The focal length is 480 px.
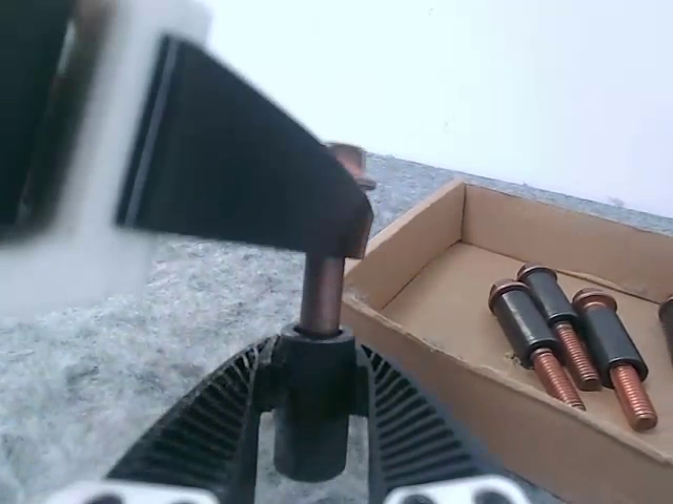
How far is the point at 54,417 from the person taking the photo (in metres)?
0.19

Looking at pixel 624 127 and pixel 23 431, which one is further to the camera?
pixel 624 127

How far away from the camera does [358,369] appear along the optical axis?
116 mm

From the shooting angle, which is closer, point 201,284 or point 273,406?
point 273,406

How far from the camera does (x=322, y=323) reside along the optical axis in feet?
0.38

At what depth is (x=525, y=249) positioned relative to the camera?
0.29 meters

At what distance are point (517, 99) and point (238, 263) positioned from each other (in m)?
0.26

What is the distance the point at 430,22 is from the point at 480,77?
0.06 metres

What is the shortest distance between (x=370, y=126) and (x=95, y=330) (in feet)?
1.02

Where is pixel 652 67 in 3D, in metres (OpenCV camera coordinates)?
(0.224, -0.127, 0.333)

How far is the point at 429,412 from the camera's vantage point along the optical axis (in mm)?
95

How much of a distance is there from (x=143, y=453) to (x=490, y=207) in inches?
9.87

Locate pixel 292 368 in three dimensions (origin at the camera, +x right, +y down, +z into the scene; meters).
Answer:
(-0.009, 0.028, 0.112)

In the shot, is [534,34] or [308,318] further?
[534,34]

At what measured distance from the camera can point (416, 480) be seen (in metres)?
0.08

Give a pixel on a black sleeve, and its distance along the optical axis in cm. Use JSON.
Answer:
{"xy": [317, 406], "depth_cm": 11.3}

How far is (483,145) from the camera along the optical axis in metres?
0.42

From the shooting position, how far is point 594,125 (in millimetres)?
369
